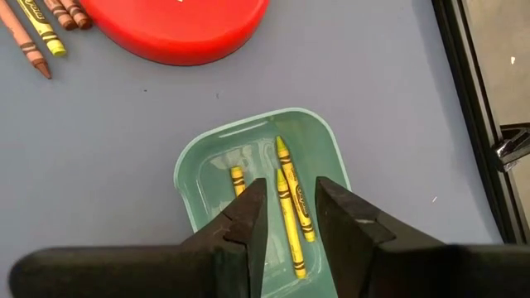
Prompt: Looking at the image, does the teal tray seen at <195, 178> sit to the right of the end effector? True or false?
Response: False.

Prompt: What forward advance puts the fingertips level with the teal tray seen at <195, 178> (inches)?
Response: The teal tray seen at <195, 178> is 3 in ahead.

